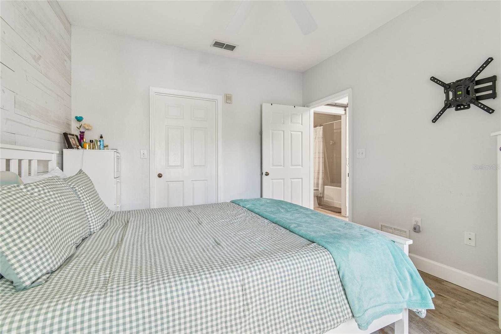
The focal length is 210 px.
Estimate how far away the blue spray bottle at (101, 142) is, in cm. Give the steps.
Endpoints: (100, 134), (102, 149)
Actual size ≈ 18.2 cm
Apparent size = √((102 - 100)² + (149 - 134)²) = 15 px
Distance = focal length · actual size / apparent size = 210 · 18.2 / 15 = 254.8 cm
